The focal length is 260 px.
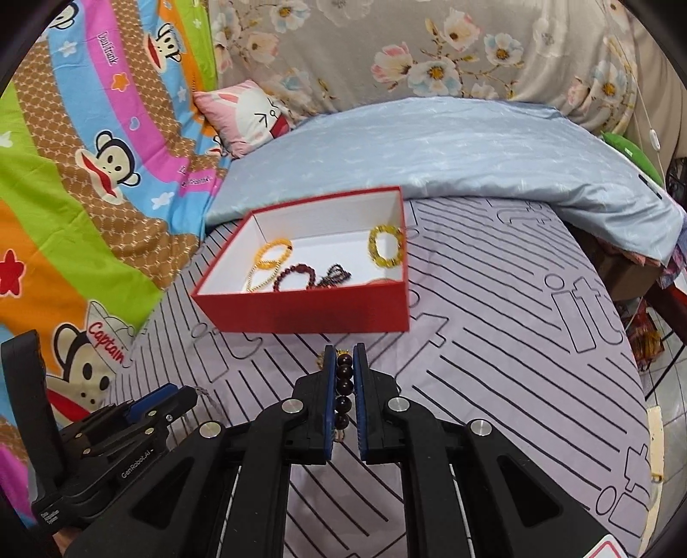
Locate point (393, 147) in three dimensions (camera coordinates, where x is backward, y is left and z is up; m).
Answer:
(-0.544, -0.113, 0.327)

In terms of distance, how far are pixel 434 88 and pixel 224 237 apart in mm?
1012

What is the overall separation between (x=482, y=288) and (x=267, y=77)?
122.6 centimetres

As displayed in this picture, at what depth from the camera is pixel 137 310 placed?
1.191 feet

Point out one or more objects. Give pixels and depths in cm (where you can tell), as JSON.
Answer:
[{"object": "light blue quilt", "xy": [451, 145], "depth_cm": 49.5}, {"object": "black bead bracelet", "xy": [344, 381]}, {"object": "pink pillow", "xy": [244, 115], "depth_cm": 80.3}]

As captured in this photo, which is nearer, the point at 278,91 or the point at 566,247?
the point at 566,247

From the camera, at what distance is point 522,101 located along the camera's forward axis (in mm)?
709

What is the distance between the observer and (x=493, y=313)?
232 millimetres

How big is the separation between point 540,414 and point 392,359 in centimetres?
14.3

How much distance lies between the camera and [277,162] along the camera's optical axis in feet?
2.108

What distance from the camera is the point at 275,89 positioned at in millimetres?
921

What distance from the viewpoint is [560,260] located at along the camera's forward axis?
250 millimetres

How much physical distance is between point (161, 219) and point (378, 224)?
473 millimetres

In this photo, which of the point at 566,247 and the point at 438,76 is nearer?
the point at 566,247

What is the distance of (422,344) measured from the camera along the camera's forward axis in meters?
0.233

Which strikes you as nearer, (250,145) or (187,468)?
(187,468)

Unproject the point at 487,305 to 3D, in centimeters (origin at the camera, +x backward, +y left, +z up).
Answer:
(-24.0, -14.3, -1.7)

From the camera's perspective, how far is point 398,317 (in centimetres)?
23.2
